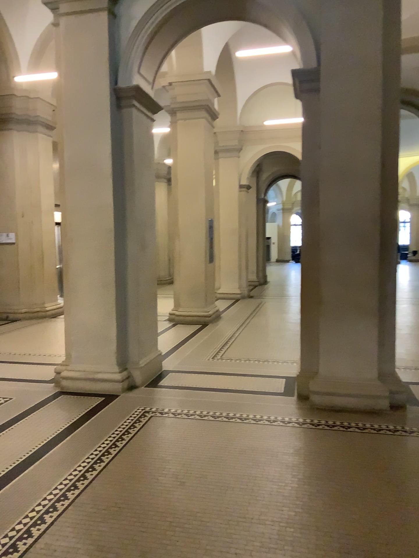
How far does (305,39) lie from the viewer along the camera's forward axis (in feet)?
14.3

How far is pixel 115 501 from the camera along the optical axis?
2785mm

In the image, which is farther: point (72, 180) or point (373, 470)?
point (72, 180)

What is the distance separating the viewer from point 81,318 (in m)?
4.98

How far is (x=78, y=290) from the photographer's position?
16.2 ft

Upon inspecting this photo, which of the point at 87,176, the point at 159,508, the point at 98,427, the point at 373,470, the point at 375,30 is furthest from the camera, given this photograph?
the point at 87,176

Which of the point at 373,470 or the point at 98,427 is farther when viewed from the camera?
the point at 98,427

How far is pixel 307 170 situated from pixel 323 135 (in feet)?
1.12

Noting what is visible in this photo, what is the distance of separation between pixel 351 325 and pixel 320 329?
0.30m

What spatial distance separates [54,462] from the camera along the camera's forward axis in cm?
328

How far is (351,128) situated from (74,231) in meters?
2.94

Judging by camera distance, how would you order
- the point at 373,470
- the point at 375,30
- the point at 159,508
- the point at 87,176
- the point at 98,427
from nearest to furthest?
the point at 159,508 < the point at 373,470 < the point at 98,427 < the point at 375,30 < the point at 87,176

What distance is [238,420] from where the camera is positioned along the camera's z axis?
13.2 feet

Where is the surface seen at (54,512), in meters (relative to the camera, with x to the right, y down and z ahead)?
(-0.89, 1.39, 2.68)

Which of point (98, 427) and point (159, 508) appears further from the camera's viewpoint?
point (98, 427)

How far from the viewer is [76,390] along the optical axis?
4.82 meters

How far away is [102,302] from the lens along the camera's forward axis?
4.95 metres

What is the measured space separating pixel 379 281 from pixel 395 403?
1134 mm

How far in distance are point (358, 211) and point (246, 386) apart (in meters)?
2.10

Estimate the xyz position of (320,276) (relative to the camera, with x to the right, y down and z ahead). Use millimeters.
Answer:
(1087, 38, 4488)

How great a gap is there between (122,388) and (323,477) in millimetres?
2461

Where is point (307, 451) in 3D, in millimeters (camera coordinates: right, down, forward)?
(733, 1321, 3428)

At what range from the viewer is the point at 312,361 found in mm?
4570
